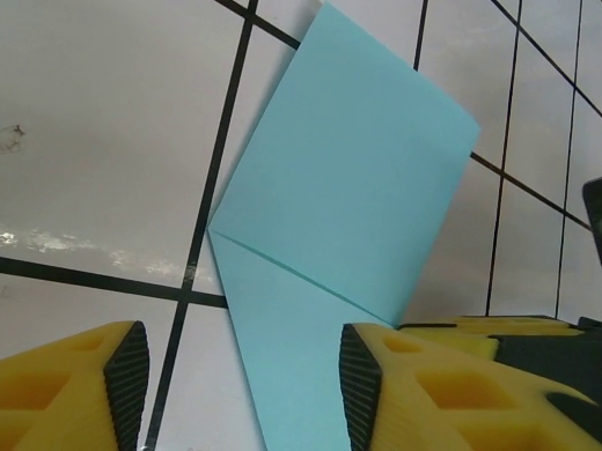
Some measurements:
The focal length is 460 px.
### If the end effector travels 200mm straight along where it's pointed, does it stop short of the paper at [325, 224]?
no

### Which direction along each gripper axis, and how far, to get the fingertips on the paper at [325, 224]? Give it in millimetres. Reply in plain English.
Measured from the fingertips in the tool frame, the paper at [325, 224] lies 34mm to the right, 27mm down and 88mm forward.

